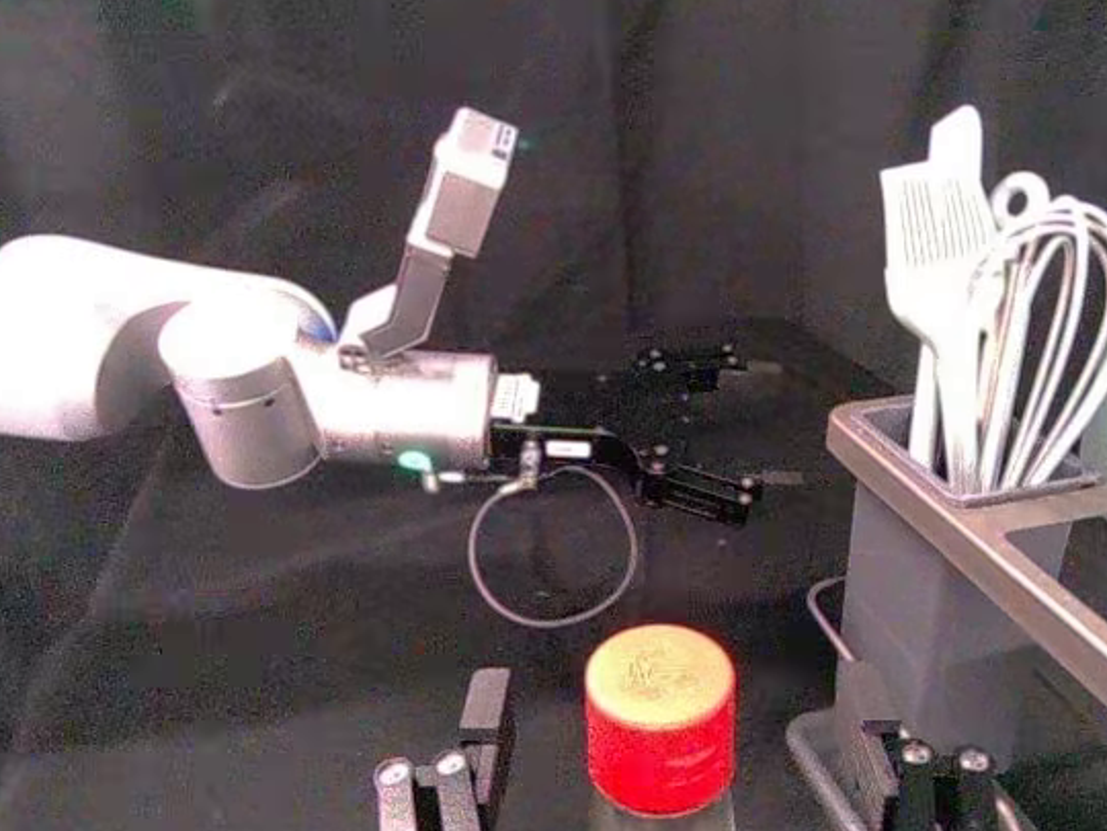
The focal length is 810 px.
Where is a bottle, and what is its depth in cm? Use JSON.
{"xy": [659, 680], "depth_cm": 15.3}
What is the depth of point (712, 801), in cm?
15.2
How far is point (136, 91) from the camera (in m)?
0.684
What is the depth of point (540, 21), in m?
0.708
